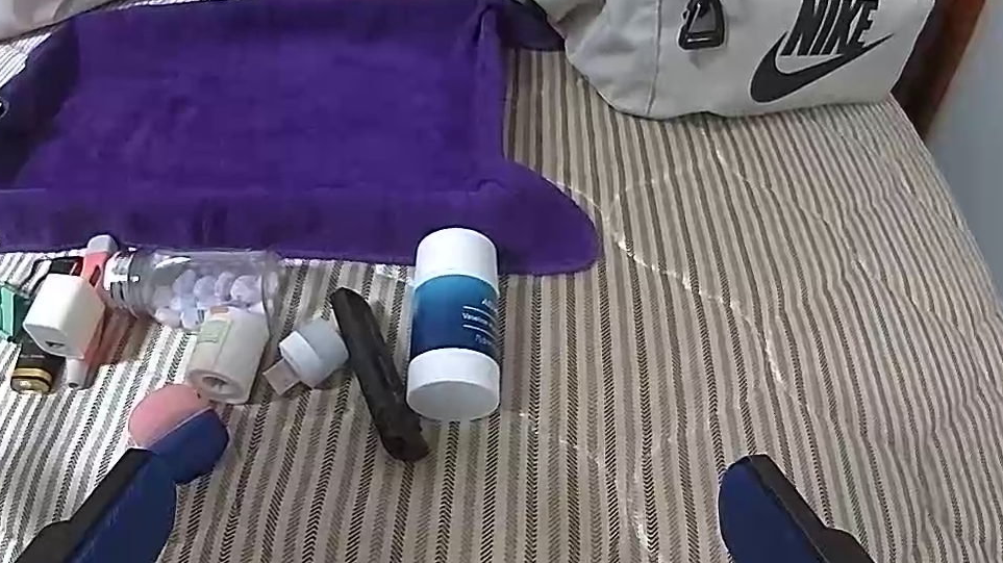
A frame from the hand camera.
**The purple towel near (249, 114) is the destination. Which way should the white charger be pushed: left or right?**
right

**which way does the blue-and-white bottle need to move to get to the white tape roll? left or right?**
left

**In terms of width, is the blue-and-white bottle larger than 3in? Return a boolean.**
false

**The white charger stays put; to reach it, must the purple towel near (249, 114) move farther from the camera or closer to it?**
closer

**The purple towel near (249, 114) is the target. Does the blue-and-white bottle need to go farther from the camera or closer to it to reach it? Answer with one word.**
farther

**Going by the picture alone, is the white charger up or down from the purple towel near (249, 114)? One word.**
down

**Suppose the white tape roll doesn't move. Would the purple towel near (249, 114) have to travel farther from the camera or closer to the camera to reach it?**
closer

